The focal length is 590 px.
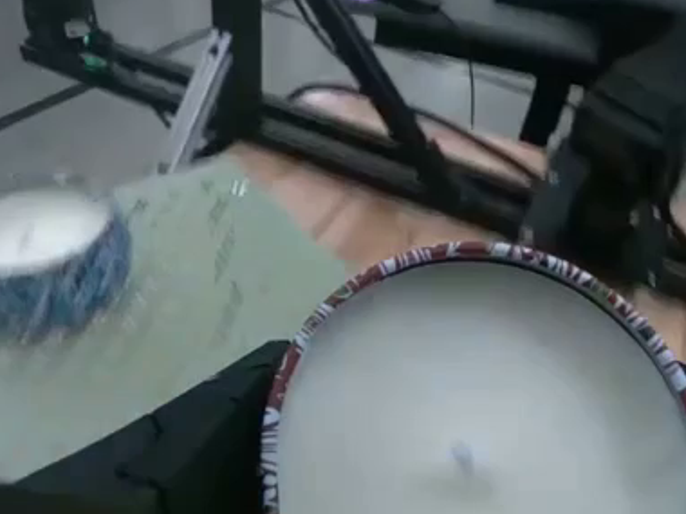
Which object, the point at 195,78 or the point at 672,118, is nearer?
the point at 672,118

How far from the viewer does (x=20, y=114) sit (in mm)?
2106

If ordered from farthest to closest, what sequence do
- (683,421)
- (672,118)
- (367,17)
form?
(367,17) > (672,118) > (683,421)

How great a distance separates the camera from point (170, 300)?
9.29 inches

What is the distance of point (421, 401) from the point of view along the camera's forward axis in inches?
3.56

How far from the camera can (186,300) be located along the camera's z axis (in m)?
0.24

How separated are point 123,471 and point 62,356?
0.554ft

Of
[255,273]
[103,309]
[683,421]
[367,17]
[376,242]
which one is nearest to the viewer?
[683,421]

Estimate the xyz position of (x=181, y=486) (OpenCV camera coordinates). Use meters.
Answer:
(-0.017, 0.025, 0.064)

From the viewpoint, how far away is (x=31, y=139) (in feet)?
6.57

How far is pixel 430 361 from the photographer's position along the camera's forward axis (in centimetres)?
9.1

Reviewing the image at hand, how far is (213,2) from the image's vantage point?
1.725 feet

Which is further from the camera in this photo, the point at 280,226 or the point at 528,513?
the point at 280,226

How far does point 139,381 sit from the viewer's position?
8.16 inches

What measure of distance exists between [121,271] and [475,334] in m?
0.17

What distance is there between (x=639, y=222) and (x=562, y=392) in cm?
44.5

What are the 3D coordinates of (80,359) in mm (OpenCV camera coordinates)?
(-91, 36, 212)

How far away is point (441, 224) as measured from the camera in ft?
1.74

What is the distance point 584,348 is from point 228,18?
0.51 m

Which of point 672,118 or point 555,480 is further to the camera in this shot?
point 672,118

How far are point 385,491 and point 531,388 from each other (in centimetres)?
2.8

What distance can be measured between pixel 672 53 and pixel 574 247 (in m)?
0.17

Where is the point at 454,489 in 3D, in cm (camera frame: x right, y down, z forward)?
(1.7, 3.6, 8.8)
